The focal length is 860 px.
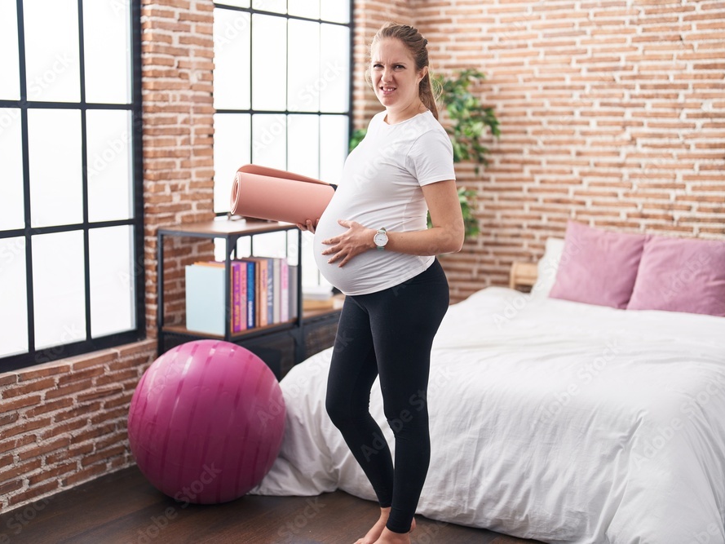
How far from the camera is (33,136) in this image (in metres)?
3.30

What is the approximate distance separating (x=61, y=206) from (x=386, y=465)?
175 centimetres

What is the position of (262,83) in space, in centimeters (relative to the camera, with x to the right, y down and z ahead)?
(-53, -100, 453)

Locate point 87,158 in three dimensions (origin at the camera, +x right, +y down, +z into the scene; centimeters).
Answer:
(-115, -47, 356)

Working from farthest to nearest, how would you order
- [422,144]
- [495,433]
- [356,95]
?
[356,95]
[495,433]
[422,144]

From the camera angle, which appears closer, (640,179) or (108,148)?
(108,148)

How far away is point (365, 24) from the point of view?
519 centimetres

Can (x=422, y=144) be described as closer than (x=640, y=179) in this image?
Yes

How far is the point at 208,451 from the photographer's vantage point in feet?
10.0

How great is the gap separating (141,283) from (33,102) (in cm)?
93

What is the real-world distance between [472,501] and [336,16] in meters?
3.16

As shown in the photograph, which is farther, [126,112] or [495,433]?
[126,112]

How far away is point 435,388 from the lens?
3192 millimetres

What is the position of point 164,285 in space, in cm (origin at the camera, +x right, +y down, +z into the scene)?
(-89, 6, 382)

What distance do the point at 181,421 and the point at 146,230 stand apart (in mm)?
1089

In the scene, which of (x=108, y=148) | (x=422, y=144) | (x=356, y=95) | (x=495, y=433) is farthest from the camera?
(x=356, y=95)

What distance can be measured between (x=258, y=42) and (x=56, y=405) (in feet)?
7.05

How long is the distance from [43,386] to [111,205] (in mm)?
832

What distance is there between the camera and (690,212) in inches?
193

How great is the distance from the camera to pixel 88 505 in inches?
129

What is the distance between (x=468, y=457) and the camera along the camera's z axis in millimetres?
3071

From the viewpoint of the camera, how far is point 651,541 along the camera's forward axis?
8.55 feet

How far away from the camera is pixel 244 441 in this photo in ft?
10.1
